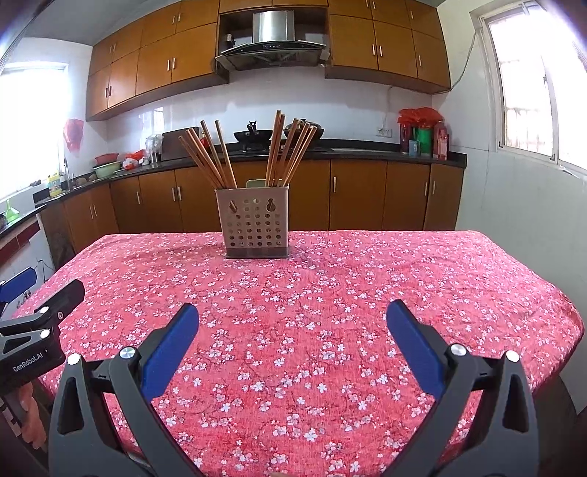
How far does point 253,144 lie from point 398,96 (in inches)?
58.63

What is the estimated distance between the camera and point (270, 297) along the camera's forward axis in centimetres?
33.1

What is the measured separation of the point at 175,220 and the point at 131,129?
1.38 m

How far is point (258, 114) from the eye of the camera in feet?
6.01

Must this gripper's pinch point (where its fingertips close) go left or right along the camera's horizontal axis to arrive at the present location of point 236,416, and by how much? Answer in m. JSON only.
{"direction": "left", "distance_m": 0.055}

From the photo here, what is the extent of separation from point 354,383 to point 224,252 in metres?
0.37

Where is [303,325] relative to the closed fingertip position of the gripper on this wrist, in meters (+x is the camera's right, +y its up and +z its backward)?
(0.012, -0.076, -0.150)

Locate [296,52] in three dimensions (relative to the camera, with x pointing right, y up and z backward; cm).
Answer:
(2.1, 143.7, -131.1)

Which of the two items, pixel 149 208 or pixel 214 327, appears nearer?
pixel 214 327

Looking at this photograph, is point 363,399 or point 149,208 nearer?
point 363,399

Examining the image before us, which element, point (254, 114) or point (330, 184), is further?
point (254, 114)

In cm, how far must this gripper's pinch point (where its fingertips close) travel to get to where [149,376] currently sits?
9.0

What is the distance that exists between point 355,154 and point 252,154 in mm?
719

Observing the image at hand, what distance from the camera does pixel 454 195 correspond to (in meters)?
1.52

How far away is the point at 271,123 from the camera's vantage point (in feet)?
6.11

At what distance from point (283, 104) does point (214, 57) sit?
76.8 centimetres

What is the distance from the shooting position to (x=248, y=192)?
38.6 centimetres

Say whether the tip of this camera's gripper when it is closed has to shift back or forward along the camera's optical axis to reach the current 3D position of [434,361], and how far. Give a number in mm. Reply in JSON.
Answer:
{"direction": "back", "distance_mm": 68}

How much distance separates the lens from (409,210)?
1.60 m

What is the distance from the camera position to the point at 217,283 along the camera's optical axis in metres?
0.36

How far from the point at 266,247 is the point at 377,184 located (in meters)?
1.33

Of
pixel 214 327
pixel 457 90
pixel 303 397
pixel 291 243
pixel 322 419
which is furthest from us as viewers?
pixel 457 90

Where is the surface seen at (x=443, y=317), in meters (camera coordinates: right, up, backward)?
(0.216, -0.114, -0.260)

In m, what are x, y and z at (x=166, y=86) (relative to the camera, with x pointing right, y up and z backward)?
(-1.092, 1.311, -1.393)

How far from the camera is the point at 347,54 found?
4.240 feet

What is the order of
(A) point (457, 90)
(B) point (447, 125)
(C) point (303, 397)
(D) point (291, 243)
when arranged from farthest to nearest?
(B) point (447, 125), (A) point (457, 90), (D) point (291, 243), (C) point (303, 397)

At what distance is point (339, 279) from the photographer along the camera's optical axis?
0.37m
